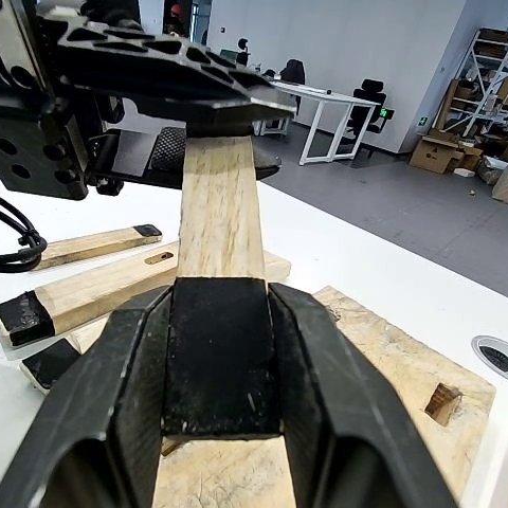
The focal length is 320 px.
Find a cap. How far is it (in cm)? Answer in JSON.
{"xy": [216, 355], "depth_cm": 8.2}
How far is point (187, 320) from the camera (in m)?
0.088
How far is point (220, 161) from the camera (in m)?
0.121
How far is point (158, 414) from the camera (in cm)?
7.2
